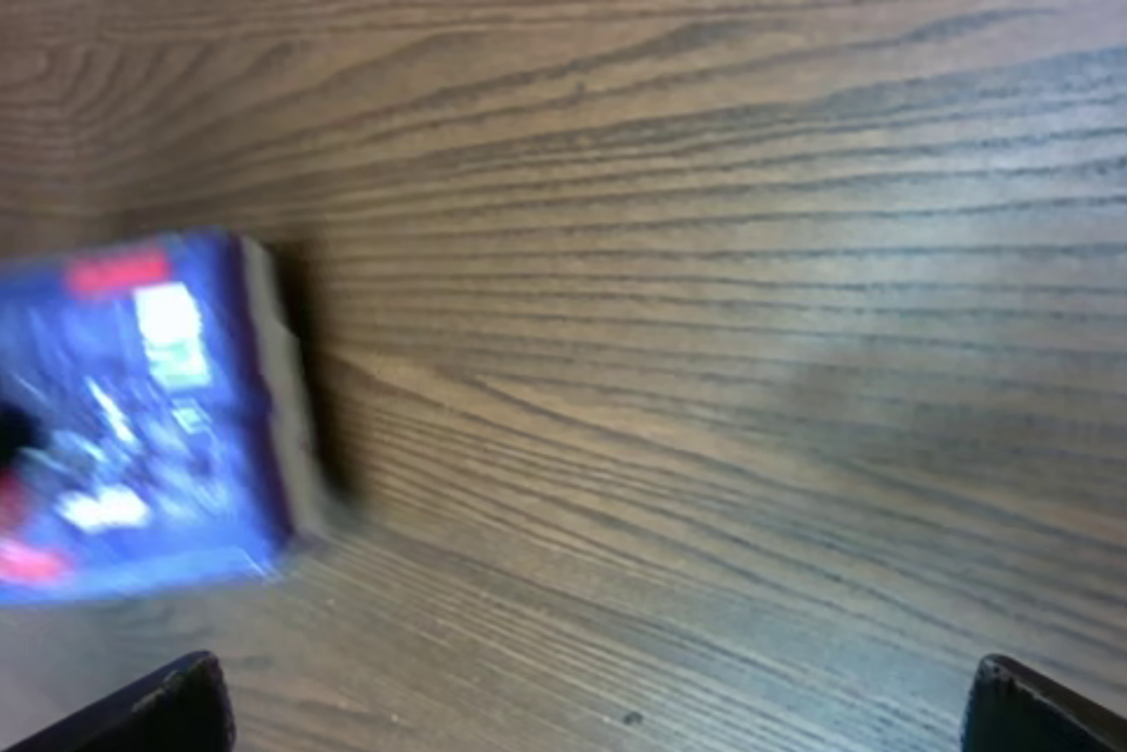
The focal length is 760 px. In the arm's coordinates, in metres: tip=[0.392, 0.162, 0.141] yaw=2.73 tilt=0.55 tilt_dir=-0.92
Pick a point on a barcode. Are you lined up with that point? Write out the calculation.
Barcode: at (169, 319)
Spot straight below the gripper: (831, 461)
Gap right in the image ≈ -0.223 m
Gap up in the image ≈ 0.039 m
Image right, in the arm's axes = (cos(yaw), sin(yaw)) = (cos(2.73), sin(2.73)) = (-0.916, 0.400)
Image up, in the arm's axes = (-sin(yaw), cos(yaw)) = (-0.400, -0.916)
Move = gap right * image right + gap up * image up = -0.223 * (-0.916, 0.400) + 0.039 * (-0.400, -0.916) = (0.189, -0.125) m
Goal = tip + move = (0.392, 0.162) + (0.189, -0.125) = (0.581, 0.037) m
Distance to move = sqrt(0.189^2 + (-0.125)^2) = 0.227 m
Lined up (within 0.02 m)? 0.227 >= 0.02, so no
